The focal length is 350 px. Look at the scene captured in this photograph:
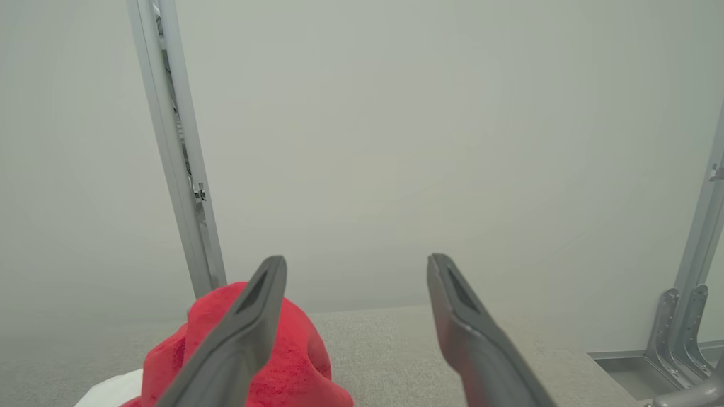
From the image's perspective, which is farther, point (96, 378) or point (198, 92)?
point (198, 92)

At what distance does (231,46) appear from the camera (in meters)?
0.59

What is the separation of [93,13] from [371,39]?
0.47 m

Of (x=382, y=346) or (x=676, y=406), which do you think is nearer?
(x=382, y=346)

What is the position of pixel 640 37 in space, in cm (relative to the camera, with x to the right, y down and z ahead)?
(47.4, -28.4, 59.0)

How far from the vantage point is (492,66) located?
60.6cm

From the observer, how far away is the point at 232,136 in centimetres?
63.0

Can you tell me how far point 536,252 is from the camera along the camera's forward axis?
2.302ft

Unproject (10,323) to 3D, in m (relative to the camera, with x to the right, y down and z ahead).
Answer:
(-0.755, 0.259, 0.691)

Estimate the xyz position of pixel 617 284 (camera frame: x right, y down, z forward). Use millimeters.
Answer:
(526, 166, 722)

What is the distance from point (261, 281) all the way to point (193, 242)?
2.174ft

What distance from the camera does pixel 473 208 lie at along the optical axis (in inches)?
26.60

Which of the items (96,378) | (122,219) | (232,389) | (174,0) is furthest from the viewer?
(122,219)

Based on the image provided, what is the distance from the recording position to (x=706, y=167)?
65.4 centimetres

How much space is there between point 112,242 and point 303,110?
0.46m

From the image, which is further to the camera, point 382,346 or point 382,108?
point 382,108

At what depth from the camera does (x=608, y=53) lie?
1.965ft

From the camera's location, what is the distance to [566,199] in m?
0.67

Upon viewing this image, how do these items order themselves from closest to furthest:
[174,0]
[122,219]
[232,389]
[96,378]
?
[232,389] < [96,378] < [174,0] < [122,219]

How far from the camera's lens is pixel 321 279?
2.333 feet

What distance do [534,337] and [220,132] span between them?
1.908ft

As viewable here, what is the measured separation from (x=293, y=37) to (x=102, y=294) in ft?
2.08

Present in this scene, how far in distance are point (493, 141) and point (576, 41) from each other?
8.29 inches
